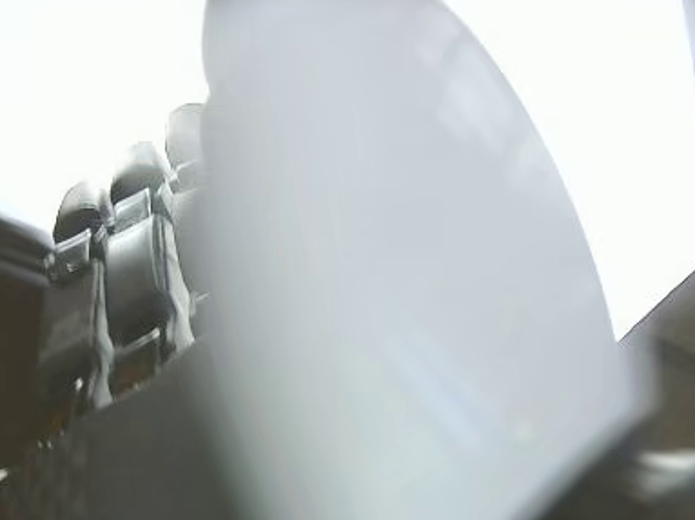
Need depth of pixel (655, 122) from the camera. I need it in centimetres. 56.0
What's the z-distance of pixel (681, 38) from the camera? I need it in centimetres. 53.1
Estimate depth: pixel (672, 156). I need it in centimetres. 58.2
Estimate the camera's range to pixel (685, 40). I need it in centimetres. 53.1
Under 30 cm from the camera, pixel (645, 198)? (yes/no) no
